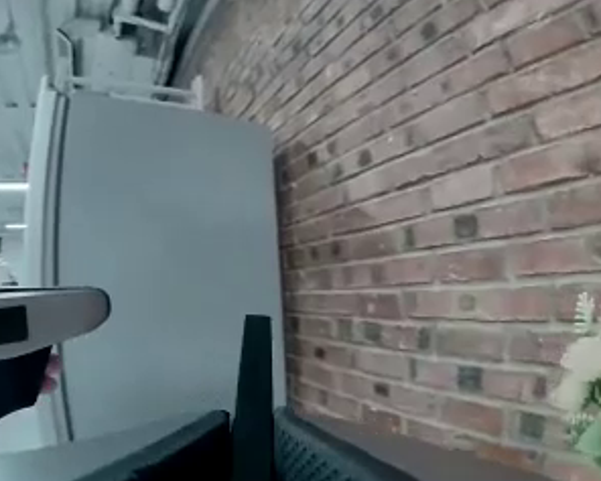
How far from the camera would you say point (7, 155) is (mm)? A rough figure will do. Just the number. 2847
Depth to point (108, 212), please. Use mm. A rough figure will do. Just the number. 543
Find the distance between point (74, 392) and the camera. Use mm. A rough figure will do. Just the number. 447
